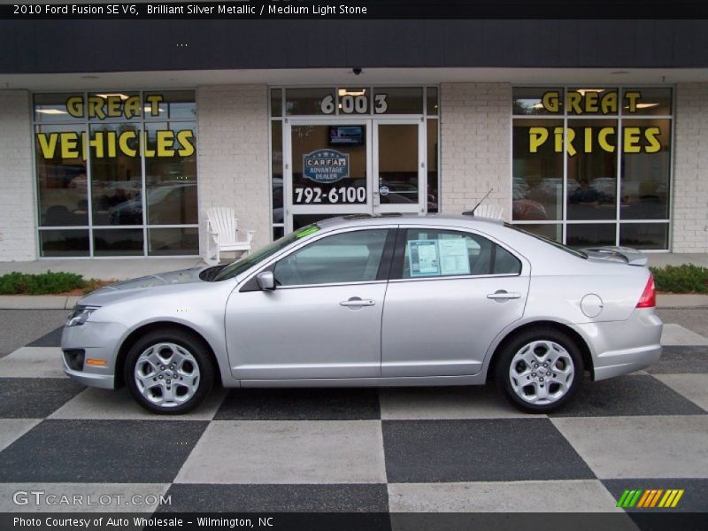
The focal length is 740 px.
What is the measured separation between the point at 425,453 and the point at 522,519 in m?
1.11

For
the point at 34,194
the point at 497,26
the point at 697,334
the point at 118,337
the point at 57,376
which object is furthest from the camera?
the point at 34,194

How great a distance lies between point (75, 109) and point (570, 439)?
38.8 feet

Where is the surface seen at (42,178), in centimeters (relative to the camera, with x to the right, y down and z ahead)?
(-599, -167, 1429)

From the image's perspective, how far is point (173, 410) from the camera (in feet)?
19.3

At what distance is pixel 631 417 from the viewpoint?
19.3ft

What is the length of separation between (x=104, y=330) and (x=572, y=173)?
10.7 metres

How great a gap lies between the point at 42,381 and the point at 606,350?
5.03 m

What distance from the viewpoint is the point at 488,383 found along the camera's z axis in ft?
22.4

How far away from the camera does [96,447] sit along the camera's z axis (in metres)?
5.27

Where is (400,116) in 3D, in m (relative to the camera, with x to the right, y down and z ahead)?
(0.86, -2.77, 13.84)

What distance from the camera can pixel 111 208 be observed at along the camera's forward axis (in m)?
14.3

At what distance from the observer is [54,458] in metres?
5.05

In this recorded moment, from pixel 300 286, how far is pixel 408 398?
4.69 ft

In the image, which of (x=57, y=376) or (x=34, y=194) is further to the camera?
(x=34, y=194)

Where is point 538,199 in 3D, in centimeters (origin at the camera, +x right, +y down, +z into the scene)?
(356, -127, 1434)

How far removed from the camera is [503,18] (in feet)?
39.2

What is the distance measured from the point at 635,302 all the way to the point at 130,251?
10.7 meters

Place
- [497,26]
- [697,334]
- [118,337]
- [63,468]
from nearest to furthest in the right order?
[63,468] < [118,337] < [697,334] < [497,26]

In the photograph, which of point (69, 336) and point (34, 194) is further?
point (34, 194)

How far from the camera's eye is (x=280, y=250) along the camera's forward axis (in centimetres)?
602

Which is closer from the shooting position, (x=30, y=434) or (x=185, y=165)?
(x=30, y=434)

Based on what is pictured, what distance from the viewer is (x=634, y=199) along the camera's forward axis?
1446 cm
